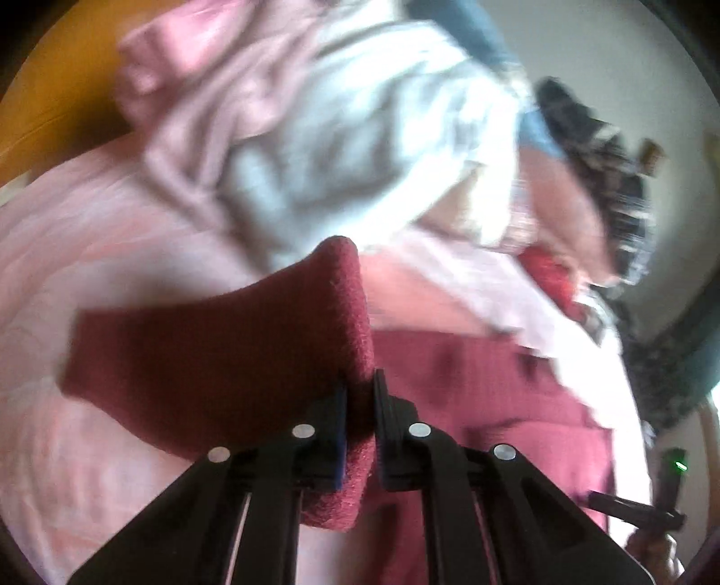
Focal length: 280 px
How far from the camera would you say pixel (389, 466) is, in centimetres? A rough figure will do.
6cm
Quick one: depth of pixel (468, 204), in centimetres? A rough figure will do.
32cm
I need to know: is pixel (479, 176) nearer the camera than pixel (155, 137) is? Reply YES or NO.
NO
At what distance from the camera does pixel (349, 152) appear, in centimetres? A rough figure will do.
25cm
